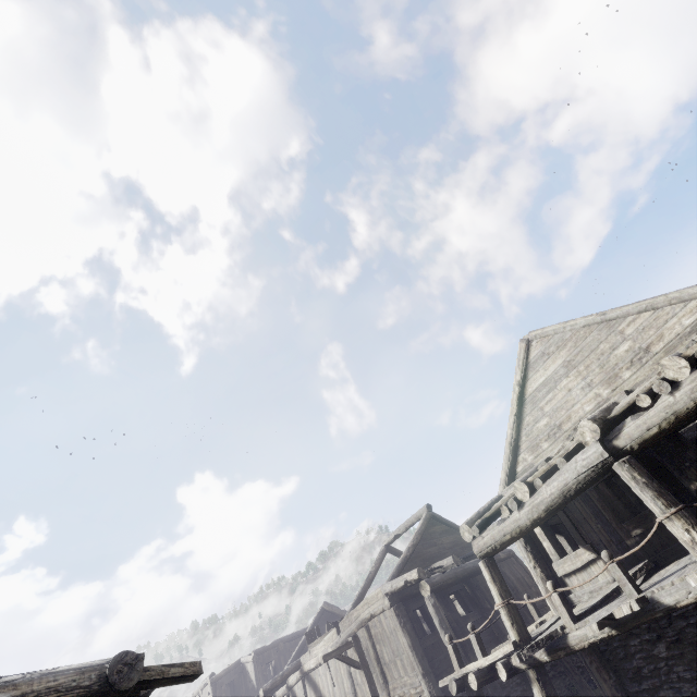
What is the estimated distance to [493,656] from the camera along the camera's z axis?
26.9 feet

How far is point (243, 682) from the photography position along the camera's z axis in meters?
25.9

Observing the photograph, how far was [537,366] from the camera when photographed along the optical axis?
1072cm

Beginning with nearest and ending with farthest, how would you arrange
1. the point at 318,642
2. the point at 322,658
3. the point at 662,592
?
the point at 662,592
the point at 322,658
the point at 318,642

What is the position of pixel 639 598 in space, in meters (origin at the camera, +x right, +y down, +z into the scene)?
(4.97, 4.26, 5.95)

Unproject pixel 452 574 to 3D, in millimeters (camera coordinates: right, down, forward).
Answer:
(4171, 9063, 13977)

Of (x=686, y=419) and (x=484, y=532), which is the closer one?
(x=686, y=419)

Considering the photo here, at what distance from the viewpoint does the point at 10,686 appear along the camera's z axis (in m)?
3.16

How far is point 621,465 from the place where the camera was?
661 cm

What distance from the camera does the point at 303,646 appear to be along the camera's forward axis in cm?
2353

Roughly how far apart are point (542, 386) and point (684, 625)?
578 centimetres

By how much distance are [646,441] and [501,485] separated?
5.60 meters

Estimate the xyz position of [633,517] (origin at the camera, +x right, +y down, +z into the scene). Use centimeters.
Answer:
(659, 392, 807)

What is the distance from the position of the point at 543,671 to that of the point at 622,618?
263cm

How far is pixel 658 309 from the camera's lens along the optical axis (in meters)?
8.33

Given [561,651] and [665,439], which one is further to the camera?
[665,439]

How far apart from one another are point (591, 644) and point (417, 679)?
29.5 feet

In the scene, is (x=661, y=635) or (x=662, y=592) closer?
(x=662, y=592)

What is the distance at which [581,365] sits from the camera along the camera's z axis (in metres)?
9.70

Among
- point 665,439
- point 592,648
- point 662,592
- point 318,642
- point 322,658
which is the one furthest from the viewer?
point 318,642

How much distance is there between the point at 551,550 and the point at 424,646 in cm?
742

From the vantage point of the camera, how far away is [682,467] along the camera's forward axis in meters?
7.28

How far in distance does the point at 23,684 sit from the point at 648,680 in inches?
445
